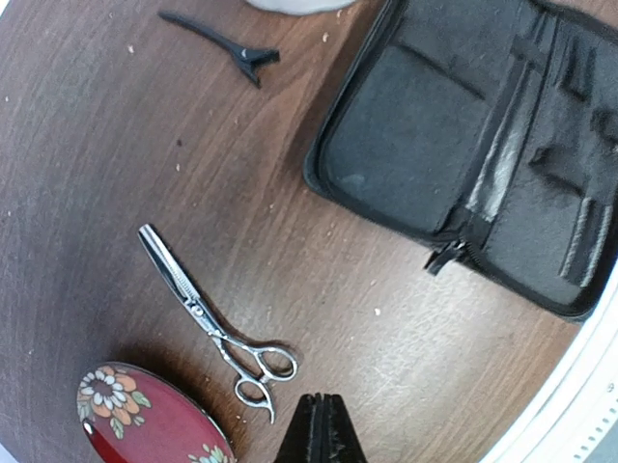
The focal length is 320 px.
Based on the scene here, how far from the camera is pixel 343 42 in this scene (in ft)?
0.607

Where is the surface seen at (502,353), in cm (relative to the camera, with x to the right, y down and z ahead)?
(13.2, 8.1, 19.7)

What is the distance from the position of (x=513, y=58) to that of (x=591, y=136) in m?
0.073

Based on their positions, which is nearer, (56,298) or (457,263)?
(457,263)

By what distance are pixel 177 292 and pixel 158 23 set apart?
0.676 feet

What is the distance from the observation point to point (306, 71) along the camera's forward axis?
0.189 m

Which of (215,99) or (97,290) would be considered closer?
(215,99)

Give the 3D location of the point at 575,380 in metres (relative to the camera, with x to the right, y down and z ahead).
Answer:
(0.213, 0.116, 0.193)

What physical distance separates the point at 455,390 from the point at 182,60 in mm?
306

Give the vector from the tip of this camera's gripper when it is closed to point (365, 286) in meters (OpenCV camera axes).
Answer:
(0.029, -0.024, 0.106)

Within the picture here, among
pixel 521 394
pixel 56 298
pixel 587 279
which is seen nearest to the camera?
pixel 587 279

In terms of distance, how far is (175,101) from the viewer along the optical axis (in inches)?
7.77

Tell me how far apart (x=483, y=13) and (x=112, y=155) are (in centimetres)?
28.6

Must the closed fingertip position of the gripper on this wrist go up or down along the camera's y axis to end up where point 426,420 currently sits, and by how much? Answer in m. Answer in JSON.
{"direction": "down", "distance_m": 0.080}

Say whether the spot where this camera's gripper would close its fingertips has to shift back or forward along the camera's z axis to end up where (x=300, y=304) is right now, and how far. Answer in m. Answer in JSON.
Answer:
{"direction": "forward", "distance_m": 0.111}

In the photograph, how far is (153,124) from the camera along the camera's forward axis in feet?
0.657

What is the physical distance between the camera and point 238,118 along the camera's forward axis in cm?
19.5

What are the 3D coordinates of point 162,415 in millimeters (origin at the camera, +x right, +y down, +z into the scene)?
(-124, 140, 215)

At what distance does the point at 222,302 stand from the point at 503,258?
0.183 meters

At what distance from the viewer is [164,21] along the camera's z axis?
192 mm

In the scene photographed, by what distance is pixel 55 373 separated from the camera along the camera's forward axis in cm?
23.3

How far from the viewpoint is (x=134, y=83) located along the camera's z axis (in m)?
0.198

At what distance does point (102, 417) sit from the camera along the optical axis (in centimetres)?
22.1

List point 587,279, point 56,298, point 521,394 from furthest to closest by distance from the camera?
1. point 56,298
2. point 521,394
3. point 587,279

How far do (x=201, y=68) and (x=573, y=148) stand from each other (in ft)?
0.826

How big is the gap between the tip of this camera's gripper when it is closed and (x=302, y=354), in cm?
11.7
